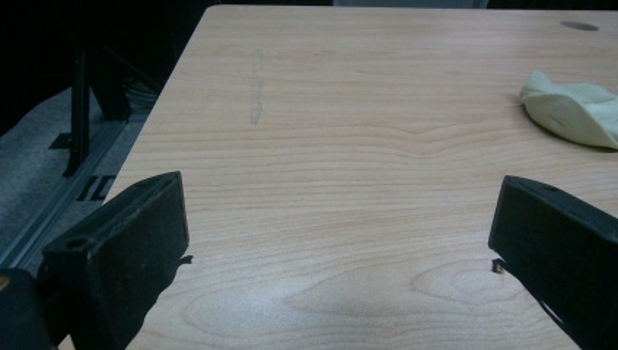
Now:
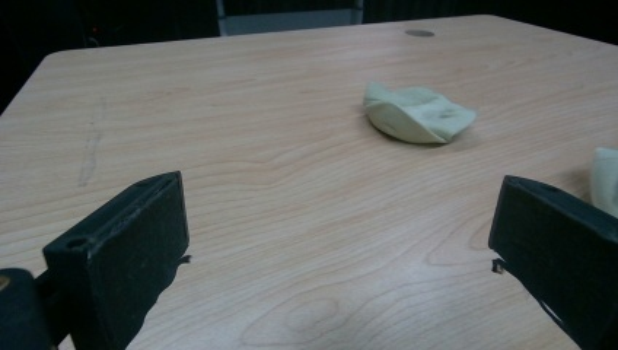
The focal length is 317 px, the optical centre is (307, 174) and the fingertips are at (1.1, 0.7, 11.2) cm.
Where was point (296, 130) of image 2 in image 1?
[445, 108]
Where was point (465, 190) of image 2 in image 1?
out of view
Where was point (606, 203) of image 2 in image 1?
out of view
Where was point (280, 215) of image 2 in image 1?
[437, 185]
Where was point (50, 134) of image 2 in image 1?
[221, 76]
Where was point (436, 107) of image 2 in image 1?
[612, 109]
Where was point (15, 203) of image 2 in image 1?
[204, 127]
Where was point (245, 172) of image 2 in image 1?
[399, 139]
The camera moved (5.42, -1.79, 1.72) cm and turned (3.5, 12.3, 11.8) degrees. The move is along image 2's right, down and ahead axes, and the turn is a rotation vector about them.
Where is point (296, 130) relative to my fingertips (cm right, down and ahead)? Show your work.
Match in image 1: (445, 108)
Lens distortion: small
Without the rotation = (445, 108) rotated by (-3.5, -12.3, -11.8) degrees = (356, 113)
Shift in x = 356 - 296 = 60 px
Pixels from centre = 356 - 307 = 49 px
Depth = (focal length * move right - pixels from centre * move ahead) / shift = (317 * 5.42 - 49 * 1.72) / 60 = (1718.14 - 84.28) / 60 = 1633.86 / 60 = 27.2 cm
Right of the camera = (x - centre x) * depth / focal length = (296 - 307) * 27.2 / 317 = -0.9 cm
Down from the camera = (y - centre y) * depth / focal length = (130 - 174) * 27.2 / 317 = -3.8 cm
Offset = (right, down, depth) - fingertips = (-0.9, -3.8, 27.2) - (1.1, 0.7, 11.2) = (-2.0, -4.5, 16.0) cm
If I closed now, would that point be between the fingertips? no
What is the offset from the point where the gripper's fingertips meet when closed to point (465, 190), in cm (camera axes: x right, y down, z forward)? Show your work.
Match in image 1: out of view, so can't triangulate
Depth: about 20.9 cm
Right of the camera = (x - centre x) * depth / focal length = (465 - 307) * 20.9 / 317 = 10.4 cm
Down from the camera = (y - centre y) * depth / focal length = (190 - 174) * 20.9 / 317 = 1.1 cm
Offset = (right, down, depth) - fingertips = (10.4, 1.1, 20.9) - (1.1, 0.7, 11.2) = (9.3, 0.4, 9.7) cm
If I closed now, would that point be between the fingertips? no
